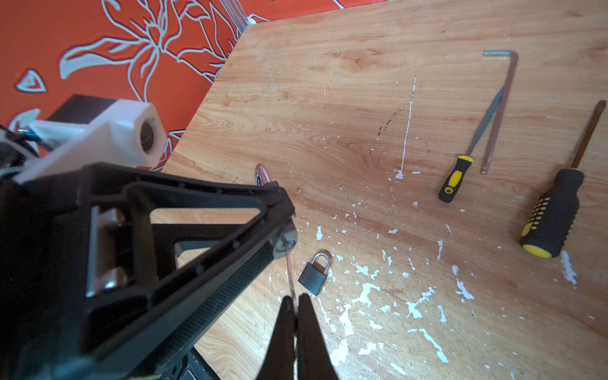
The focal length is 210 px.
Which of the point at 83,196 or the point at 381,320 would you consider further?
the point at 381,320

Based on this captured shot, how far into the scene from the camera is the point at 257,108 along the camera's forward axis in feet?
1.645

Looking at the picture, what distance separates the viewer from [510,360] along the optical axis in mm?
198

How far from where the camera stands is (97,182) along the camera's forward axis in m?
0.078

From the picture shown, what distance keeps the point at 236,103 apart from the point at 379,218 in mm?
436

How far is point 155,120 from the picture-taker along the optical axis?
0.470 ft

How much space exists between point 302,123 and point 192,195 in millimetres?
356

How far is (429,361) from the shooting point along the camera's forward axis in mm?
220

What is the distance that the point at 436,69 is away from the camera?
1.128 feet

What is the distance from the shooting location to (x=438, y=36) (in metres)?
0.366

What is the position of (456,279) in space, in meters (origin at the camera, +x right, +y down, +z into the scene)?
(0.177, 0.099, 0.236)

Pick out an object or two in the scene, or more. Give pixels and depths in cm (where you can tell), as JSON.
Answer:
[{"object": "wooden tabletop", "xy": [361, 114], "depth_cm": 37.2}, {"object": "thin metal key", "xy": [290, 273]}]

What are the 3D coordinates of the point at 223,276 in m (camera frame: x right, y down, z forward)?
(-0.027, 0.032, 0.079)

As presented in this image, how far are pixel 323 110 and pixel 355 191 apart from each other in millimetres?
172

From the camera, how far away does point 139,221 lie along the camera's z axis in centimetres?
8.3

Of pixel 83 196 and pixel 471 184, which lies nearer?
pixel 83 196

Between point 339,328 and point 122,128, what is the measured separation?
0.944 ft

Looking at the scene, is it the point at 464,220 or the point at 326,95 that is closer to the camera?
the point at 464,220
